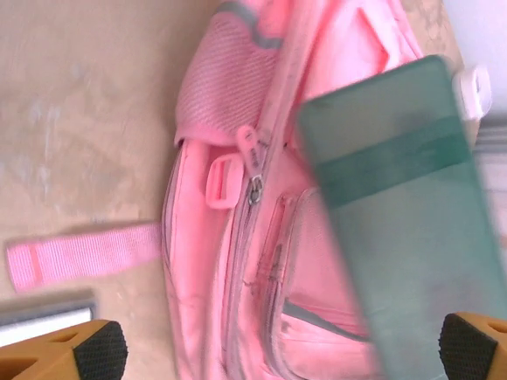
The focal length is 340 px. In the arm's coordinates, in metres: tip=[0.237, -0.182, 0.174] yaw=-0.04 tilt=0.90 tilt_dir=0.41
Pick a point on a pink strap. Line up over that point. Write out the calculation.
Pink strap: pixel (38, 262)
Where the gripper would land: (78, 245)
Error right in the picture ≈ -0.021 m
Error up in the picture ≈ -0.006 m
Picture right, in the arm's axes = (cos(yaw), sin(yaw)) = (cos(-0.04), sin(-0.04)) = (0.999, -0.040)
Picture up, in the arm's axes = (-sin(yaw), cos(yaw)) = (0.040, 0.999)
Move = error right · picture right + error up · picture up = -0.021 · (0.999, -0.040) + (-0.006) · (0.040, 0.999) = (-0.021, -0.005) m
Target = tip + move = (0.237, -0.182) + (-0.021, -0.005) = (0.216, -0.187) m
Length of the move = √((-0.021)² + (-0.005)²) = 0.022 m
Lined up before the move (within 0.02 m)? 0.022 ≥ 0.02, so no
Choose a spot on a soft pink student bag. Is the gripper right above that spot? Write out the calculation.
Soft pink student bag: pixel (273, 344)
Where the gripper would land: (78, 245)
Error right in the picture ≈ 0.087 m
Error up in the picture ≈ -0.068 m
Picture right, in the arm's axes = (cos(yaw), sin(yaw)) = (cos(-0.04), sin(-0.04)) = (0.999, -0.040)
Picture up, in the arm's axes = (-sin(yaw), cos(yaw)) = (0.040, 0.999)
Move = error right · picture right + error up · picture up = 0.087 · (0.999, -0.040) + (-0.068) · (0.040, 0.999) = (0.084, -0.071) m
Target = tip + move = (0.237, -0.182) + (0.084, -0.071) = (0.321, -0.253) m
Length of the move = √(0.084² + (-0.071)²) = 0.110 m
Lined up (within 0.02 m)? 0.110 ≥ 0.02, so no
